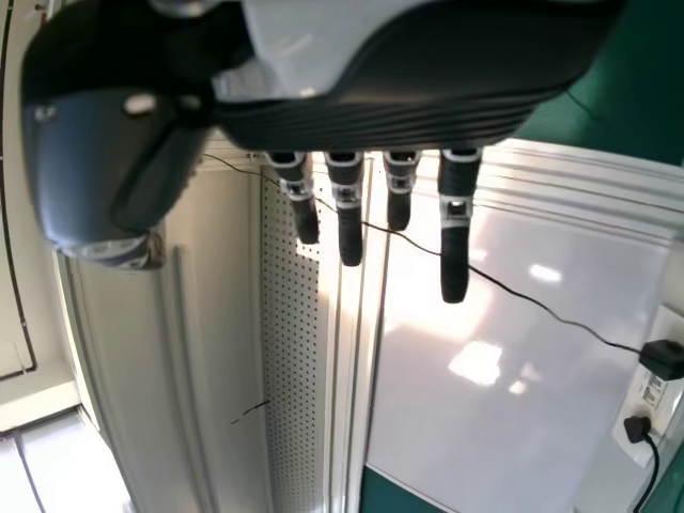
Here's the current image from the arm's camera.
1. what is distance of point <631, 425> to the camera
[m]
It's 0.469 m away.
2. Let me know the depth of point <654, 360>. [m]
0.406 m from the camera.
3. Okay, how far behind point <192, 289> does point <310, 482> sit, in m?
Around 0.236 m, I think.
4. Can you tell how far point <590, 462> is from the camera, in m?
Its depth is about 0.582 m.
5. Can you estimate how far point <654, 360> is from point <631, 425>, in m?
Estimated: 0.133 m.
